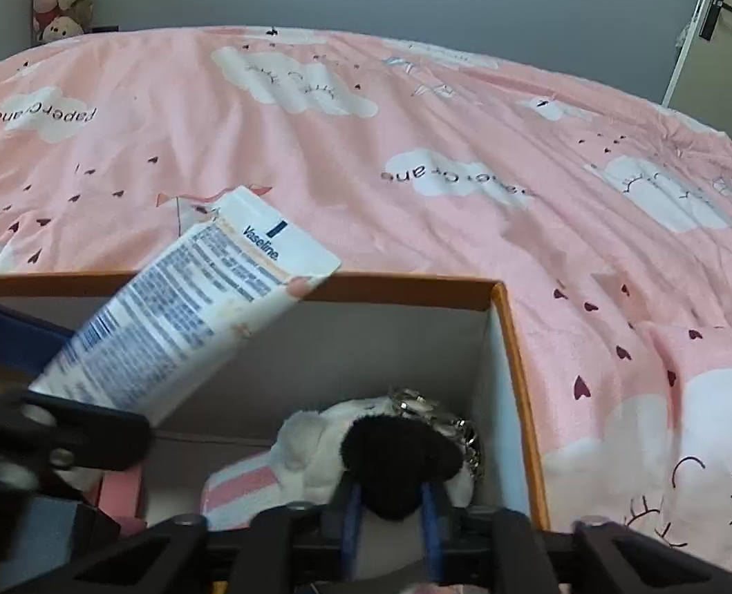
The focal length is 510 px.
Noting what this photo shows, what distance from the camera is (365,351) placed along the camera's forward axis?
0.207 m

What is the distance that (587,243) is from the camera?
0.456m

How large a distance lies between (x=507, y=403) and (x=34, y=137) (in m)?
0.650

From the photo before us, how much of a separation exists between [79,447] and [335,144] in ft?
1.630

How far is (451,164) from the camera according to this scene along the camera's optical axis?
553mm

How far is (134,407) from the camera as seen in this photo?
0.468ft

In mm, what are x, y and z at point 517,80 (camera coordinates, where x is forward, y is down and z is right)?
(1018, -475, 316)

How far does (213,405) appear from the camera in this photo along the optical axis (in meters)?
0.233

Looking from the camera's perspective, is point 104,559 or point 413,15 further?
point 413,15

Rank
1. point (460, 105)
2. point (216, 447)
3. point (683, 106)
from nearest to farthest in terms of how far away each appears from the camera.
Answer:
point (216, 447) → point (460, 105) → point (683, 106)

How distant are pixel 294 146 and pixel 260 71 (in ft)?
0.754

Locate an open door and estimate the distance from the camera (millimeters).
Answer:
(714,13), 1419 millimeters

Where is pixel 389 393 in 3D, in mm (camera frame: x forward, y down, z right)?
(217, 41, 10)

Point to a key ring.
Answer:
[410, 400]

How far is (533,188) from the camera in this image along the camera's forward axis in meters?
0.542

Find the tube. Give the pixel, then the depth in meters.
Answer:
(182,318), 0.156 meters

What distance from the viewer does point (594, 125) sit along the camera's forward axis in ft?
2.790

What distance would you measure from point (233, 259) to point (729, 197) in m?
0.878

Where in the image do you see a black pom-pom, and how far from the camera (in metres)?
(396, 460), 0.135 metres

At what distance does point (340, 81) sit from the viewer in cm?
71.8

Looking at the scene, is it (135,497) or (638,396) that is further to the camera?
(638,396)
